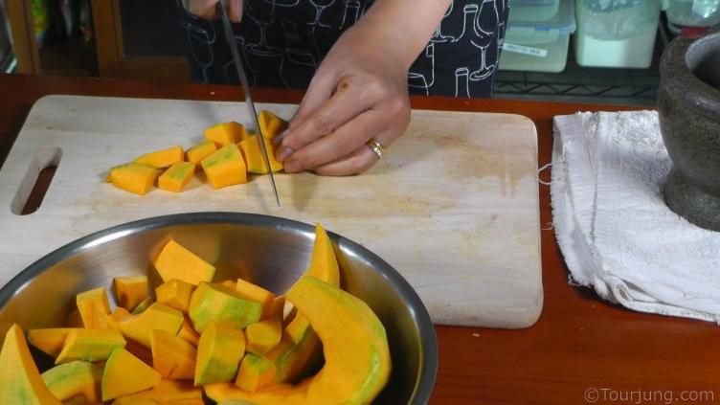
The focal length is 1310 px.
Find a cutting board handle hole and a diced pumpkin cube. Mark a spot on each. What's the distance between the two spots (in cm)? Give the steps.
Cutting board handle hole: pixel (36, 181), depth ≈ 112.7 cm
Diced pumpkin cube: pixel (221, 307), depth ≈ 86.8 cm
Offset across the image ≈ 20.5 cm
Depth offset = 112.7 - 86.8 = 25.9 cm
Distance = √(offset across the image² + depth offset²) = √(20.5² + 25.9²) = 33.0 cm
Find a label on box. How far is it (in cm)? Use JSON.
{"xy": [525, 50], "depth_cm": 169.8}
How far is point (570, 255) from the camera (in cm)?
103.4
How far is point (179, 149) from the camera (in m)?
1.116
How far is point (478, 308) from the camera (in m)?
0.978
